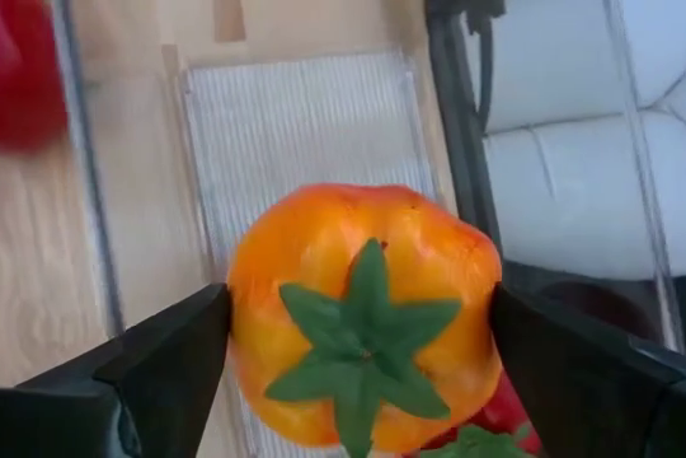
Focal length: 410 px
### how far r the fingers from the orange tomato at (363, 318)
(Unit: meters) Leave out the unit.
0.016

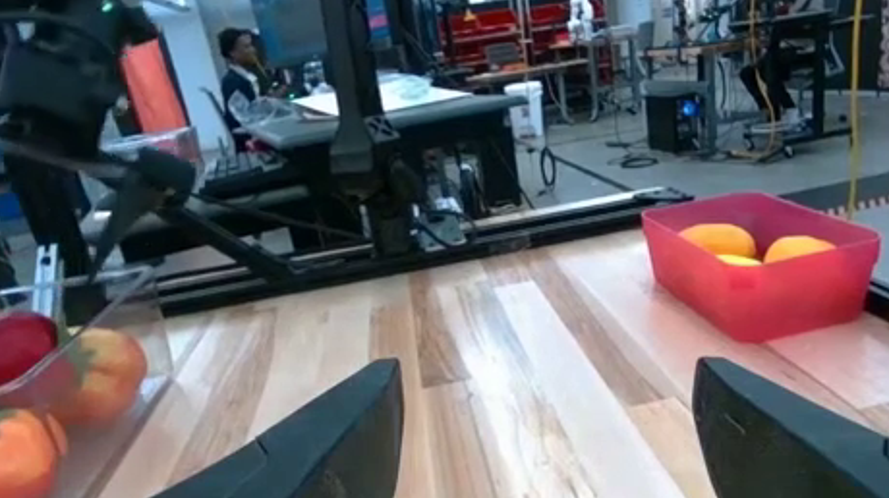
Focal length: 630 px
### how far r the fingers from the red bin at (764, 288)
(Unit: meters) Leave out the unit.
0.399

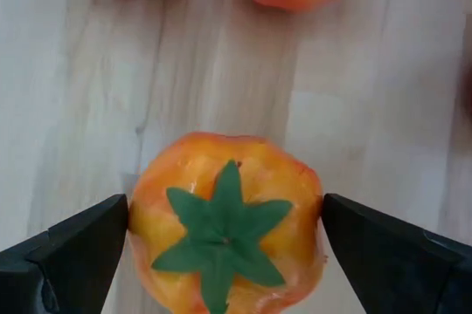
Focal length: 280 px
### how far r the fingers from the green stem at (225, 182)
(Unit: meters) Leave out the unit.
0.020

